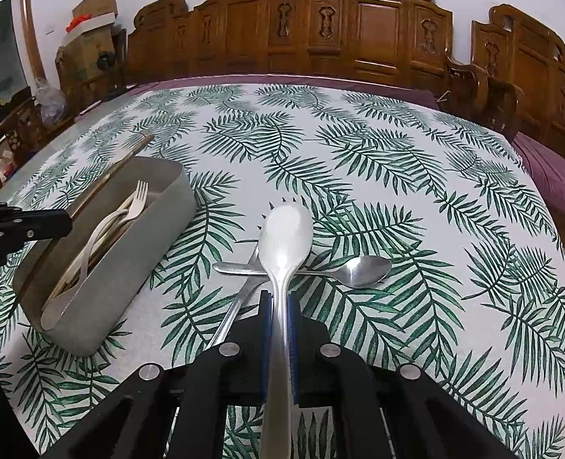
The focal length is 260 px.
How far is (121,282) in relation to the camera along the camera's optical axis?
0.179 meters

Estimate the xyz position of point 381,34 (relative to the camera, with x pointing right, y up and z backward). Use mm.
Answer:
(456, 900, -861)

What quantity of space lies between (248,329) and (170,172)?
0.712ft

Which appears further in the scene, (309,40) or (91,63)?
(91,63)

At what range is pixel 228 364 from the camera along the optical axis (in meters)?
0.072

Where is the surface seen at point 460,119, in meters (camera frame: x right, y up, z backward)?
(0.421, 0.263, -0.459)

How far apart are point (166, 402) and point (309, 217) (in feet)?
0.396

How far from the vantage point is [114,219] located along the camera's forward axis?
25.4 cm

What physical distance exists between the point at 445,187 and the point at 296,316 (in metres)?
0.286

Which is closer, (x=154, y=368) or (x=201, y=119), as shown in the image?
(x=154, y=368)

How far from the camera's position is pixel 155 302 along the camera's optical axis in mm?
193

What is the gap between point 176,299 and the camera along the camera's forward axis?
0.194 meters

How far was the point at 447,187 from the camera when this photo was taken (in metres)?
0.281

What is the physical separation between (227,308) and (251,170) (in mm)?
184

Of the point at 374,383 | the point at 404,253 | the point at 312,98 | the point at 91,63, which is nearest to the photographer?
the point at 374,383

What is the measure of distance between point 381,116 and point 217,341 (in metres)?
0.461

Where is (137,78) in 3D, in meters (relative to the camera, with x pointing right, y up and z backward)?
(-1.094, 1.161, -1.477)

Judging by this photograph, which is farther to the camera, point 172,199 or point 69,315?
point 172,199

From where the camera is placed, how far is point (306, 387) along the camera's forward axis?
67 mm

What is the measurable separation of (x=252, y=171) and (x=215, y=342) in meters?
0.212

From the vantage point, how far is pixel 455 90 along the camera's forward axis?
25.66 inches

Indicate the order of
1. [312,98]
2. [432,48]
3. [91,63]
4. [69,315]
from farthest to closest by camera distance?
[91,63] > [432,48] > [312,98] > [69,315]

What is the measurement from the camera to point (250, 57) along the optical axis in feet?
3.779
